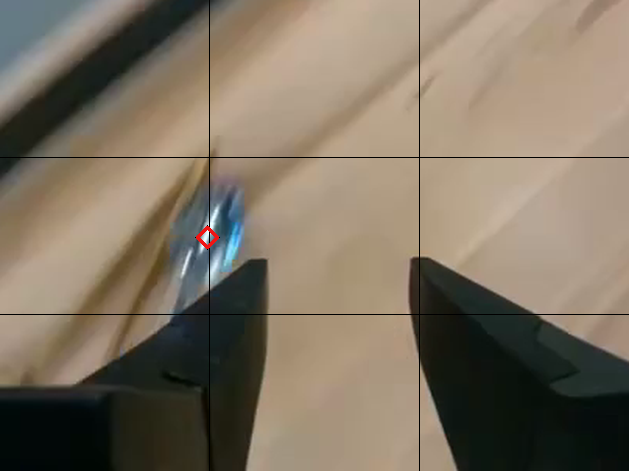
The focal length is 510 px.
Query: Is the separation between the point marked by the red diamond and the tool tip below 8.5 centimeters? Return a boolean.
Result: False
